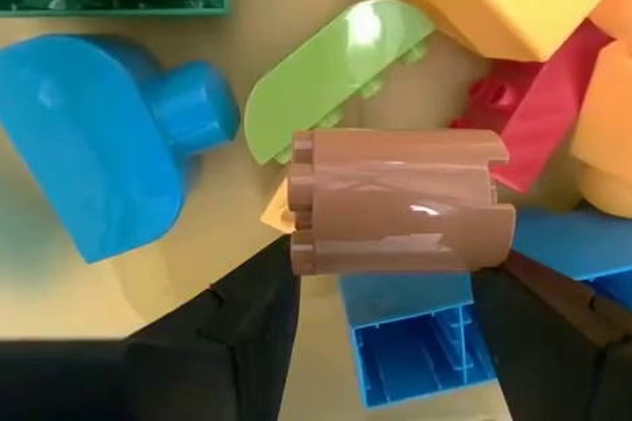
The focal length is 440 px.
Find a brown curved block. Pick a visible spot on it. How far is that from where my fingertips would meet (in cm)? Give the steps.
Where the fingertips would meet: pixel (388, 253), depth: about 10.9 cm
Brown curved block: pixel (400, 198), depth: about 8.3 cm
Forward = object depth - fingertip depth = 8.3 - 10.9 = -2.6 cm
Right of the fingertips: about 0.0 cm
Down from the fingertips: about -1.5 cm
Distance = sqrt(forward^2 + right^2 + down^2) = sqrt((-2.6)^2 + 0.0^2 + (-1.5)^2) = 3.0 cm
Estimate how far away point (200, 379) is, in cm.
5.0
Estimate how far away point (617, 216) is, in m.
0.147
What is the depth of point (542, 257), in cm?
13.4
